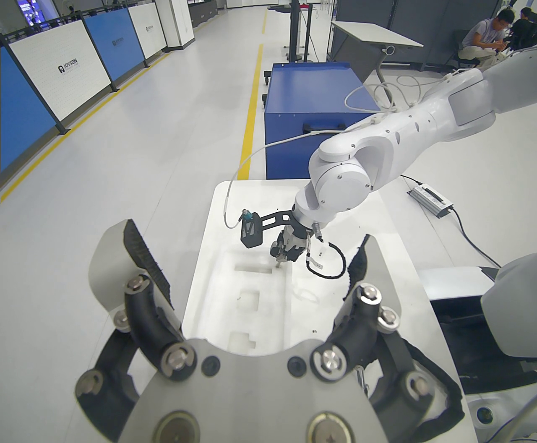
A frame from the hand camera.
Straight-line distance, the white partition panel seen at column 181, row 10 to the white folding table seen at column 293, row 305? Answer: 691.1 cm.
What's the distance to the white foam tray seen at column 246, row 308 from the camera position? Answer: 46.0 cm.
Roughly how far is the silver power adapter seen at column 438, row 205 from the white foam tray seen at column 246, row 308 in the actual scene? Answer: 159.3 cm.
